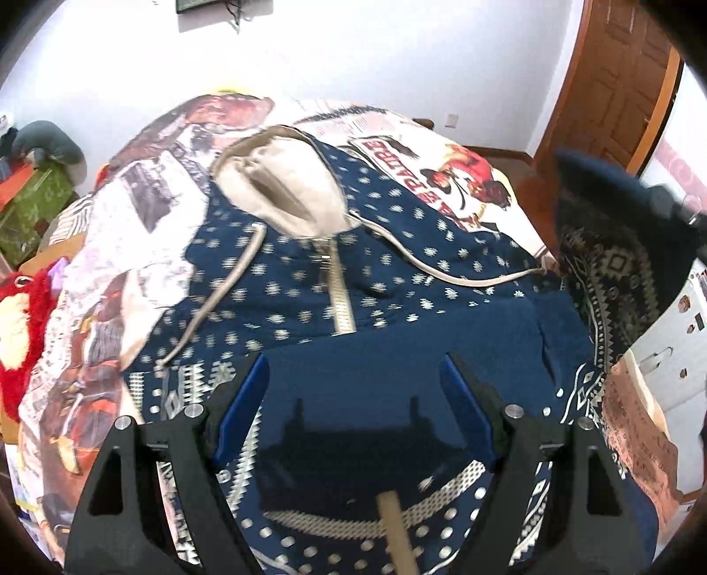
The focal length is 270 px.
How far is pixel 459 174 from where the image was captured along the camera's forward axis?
382mm

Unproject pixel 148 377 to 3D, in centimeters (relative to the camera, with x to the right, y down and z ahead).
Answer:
(-21.4, 9.7, 21.0)

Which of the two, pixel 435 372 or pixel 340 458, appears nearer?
pixel 340 458

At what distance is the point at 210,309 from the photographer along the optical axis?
0.217 metres

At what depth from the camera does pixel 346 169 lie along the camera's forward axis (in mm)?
307

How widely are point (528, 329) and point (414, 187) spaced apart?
0.762 feet

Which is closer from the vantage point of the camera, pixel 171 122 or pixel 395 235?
pixel 395 235

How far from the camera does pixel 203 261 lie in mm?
212

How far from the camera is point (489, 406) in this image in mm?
76

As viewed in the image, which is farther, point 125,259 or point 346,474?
point 125,259

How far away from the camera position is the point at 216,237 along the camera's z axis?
22.8cm

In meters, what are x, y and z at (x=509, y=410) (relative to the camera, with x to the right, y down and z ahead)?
(0.051, 0.041, 0.071)

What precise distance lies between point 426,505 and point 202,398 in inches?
8.25

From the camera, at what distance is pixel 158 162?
361 mm

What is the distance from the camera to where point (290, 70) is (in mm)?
938

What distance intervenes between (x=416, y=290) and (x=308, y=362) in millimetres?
118

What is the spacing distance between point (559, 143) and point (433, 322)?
2110 mm

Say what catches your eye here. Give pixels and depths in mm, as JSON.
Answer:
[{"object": "cream-lined hood", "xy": [279, 186], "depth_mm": 239}, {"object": "bed", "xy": [442, 146], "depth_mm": 422}, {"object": "hoodie", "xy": [398, 283], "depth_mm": 245}]
